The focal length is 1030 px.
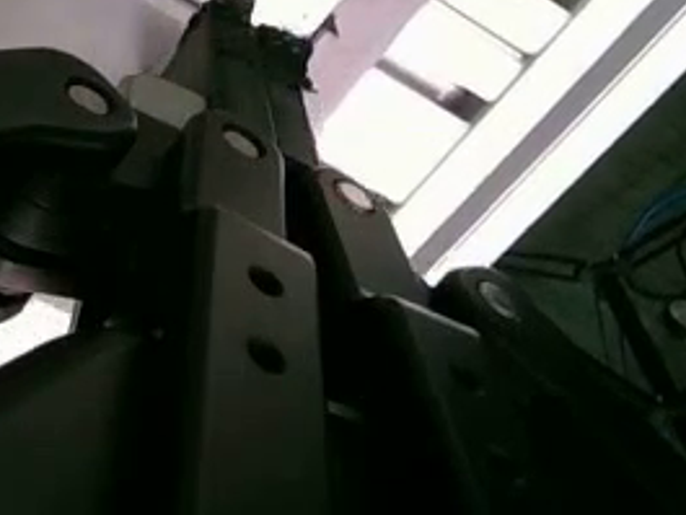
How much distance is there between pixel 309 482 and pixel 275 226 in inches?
1.56

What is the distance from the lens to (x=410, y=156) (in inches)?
11.71

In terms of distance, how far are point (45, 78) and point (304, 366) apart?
4.6 cm

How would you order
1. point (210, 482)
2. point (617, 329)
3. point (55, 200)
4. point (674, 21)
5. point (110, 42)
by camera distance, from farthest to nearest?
point (617, 329)
point (674, 21)
point (110, 42)
point (55, 200)
point (210, 482)

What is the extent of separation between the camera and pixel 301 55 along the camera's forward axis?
16.0cm

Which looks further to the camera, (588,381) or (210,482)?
(588,381)

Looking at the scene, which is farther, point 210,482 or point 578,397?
point 578,397

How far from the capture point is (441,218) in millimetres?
311

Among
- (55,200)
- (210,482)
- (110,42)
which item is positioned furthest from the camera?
(110,42)

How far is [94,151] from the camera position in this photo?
108mm

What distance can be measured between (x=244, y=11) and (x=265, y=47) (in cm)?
1.6

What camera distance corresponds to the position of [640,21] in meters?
0.279

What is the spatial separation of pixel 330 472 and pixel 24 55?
0.196 ft

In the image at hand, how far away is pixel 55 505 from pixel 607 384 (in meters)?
0.070

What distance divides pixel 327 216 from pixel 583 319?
1278mm

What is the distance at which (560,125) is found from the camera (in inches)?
11.66

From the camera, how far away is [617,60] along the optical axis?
0.286 m

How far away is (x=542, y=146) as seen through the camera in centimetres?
30.0

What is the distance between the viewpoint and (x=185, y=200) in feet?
0.340

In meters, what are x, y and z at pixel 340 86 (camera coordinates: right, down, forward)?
(-0.001, -0.045, 0.272)

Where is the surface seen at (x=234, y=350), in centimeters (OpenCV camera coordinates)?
(-0.9, 0.7, 8.4)

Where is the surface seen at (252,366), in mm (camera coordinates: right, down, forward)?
(-7, 9, 83)
